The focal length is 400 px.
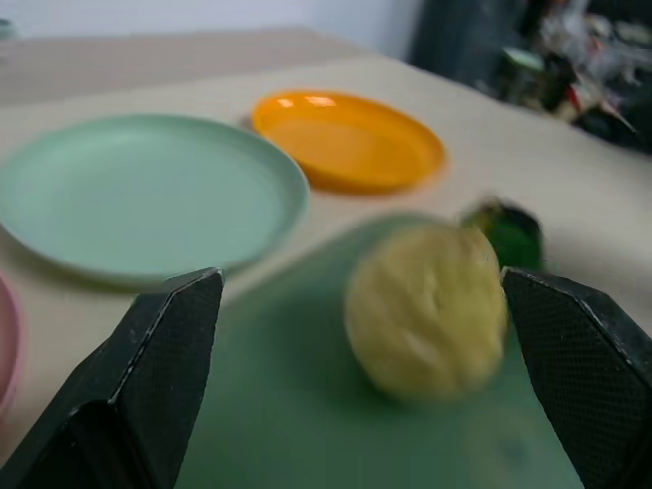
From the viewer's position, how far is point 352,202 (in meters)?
0.335

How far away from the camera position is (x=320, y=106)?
458mm

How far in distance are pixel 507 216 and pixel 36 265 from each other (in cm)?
27.6

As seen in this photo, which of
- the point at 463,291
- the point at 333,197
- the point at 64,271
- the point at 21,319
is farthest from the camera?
the point at 333,197

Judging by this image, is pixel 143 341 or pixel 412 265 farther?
pixel 412 265

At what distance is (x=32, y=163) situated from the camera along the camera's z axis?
10.33 inches

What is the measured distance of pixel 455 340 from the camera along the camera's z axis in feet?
0.505

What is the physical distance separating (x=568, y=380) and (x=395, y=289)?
0.286 ft

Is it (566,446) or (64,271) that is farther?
(64,271)

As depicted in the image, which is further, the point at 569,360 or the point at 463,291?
the point at 463,291

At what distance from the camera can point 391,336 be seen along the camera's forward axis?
0.161 m

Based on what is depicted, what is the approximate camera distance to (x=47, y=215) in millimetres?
240

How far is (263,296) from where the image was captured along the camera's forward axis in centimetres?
23.0

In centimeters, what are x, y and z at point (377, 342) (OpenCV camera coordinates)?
(2.1, 4.0, 16.6)

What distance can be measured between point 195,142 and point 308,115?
0.152 metres

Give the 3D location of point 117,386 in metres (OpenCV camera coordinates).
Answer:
(-0.030, 0.020, 0.058)

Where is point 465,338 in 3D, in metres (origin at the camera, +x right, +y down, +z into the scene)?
(0.054, 0.035, 0.154)

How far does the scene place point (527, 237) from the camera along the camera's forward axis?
0.795 ft

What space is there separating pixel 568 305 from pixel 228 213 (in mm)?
240

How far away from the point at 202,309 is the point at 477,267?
10.9 cm

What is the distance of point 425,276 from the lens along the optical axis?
0.156 meters

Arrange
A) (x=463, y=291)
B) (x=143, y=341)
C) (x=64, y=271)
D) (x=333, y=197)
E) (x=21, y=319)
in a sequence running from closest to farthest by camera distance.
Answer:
(x=143, y=341) < (x=463, y=291) < (x=21, y=319) < (x=64, y=271) < (x=333, y=197)

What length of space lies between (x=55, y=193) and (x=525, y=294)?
0.923 feet
